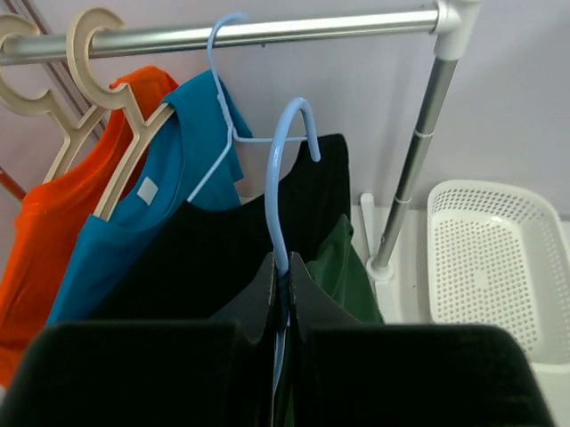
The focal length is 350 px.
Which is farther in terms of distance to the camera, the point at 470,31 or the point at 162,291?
the point at 162,291

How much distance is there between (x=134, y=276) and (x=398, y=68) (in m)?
0.470

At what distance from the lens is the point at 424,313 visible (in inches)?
25.36

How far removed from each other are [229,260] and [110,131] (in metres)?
0.201

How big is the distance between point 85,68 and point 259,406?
29.4 cm

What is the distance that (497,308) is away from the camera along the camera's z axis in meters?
0.639

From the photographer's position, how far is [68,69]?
58.4 cm

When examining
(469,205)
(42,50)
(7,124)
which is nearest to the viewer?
(42,50)

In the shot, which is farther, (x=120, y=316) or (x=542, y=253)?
(x=542, y=253)

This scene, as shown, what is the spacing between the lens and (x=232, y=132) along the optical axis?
517 mm

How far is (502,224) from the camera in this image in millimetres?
734

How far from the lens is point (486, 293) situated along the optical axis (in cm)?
65.6

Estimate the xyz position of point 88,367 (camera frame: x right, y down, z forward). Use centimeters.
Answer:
(-1.8, 1.4, 3.2)

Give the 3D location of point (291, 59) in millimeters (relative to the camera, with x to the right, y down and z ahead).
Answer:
(6, -244, 537)

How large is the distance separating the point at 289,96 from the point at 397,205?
264 mm

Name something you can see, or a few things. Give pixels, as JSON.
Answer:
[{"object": "light blue hanger", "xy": [272, 189]}]

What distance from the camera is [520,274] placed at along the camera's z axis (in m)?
0.674

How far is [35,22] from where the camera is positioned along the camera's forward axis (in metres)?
0.535
